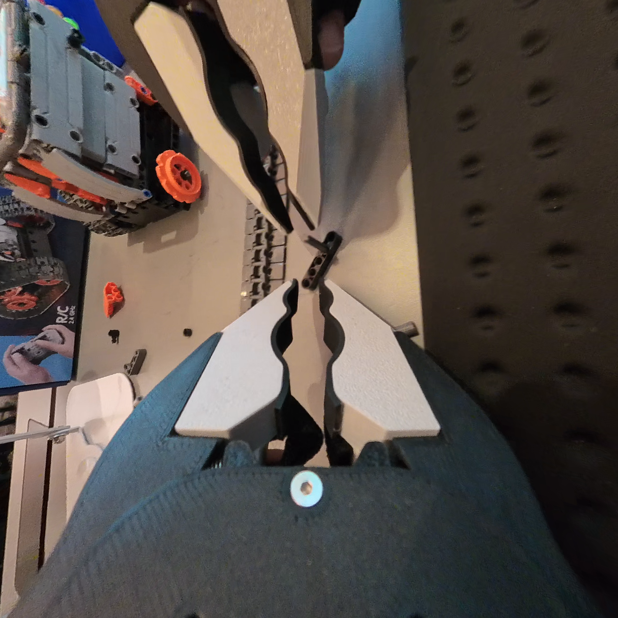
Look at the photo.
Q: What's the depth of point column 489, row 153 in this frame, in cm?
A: Roughly 11 cm from the viewpoint.
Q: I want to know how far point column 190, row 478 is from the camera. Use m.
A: Its depth is about 0.05 m.
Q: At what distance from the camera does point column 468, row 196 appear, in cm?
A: That's 11 cm.
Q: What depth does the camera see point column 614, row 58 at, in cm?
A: 9 cm from the camera.
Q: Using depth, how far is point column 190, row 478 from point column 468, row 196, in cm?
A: Best guess: 14 cm.
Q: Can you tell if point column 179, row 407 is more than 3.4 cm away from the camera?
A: yes
